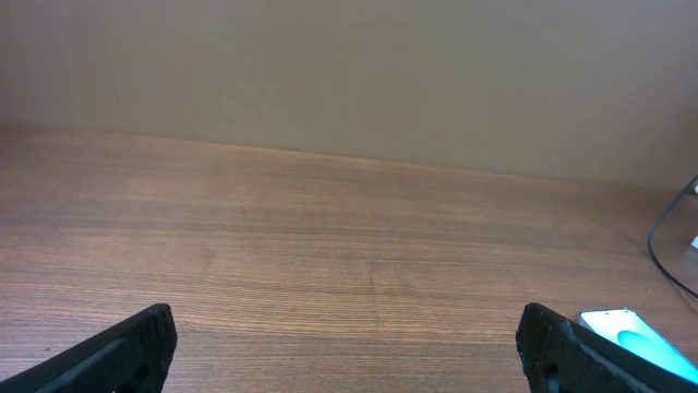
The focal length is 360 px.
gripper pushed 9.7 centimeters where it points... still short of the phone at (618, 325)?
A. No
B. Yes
B.

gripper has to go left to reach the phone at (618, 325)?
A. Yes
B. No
B.

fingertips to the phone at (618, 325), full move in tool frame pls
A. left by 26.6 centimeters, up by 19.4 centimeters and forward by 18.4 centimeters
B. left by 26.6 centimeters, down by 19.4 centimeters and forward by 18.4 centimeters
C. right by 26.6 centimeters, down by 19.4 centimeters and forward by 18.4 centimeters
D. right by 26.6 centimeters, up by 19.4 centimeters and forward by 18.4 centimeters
C.

